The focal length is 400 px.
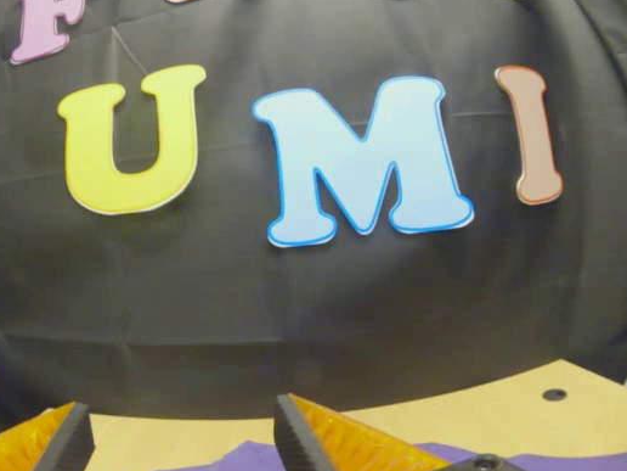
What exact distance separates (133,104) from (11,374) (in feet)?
1.027

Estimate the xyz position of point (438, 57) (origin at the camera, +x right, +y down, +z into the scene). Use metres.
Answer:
(0.116, -0.158, 0.282)

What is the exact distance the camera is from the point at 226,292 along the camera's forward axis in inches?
11.06

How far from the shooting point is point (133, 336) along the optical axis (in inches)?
10.83

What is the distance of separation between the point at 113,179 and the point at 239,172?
98 millimetres

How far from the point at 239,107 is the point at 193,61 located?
61mm

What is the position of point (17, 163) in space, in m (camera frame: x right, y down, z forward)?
(-0.252, -0.073, 0.260)

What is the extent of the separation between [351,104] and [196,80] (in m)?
0.121

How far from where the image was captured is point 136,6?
0.887ft

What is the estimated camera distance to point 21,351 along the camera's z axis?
266 mm

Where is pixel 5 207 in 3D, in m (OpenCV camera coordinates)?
(-0.265, -0.028, 0.260)

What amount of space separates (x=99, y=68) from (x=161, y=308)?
0.239 meters

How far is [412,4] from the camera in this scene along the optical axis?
28.0 centimetres

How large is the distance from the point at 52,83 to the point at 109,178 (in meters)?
0.129

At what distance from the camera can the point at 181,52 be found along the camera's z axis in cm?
27.0

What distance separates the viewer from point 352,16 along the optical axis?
0.276m

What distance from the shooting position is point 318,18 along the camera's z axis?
0.901ft

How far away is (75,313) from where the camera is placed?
0.269 metres
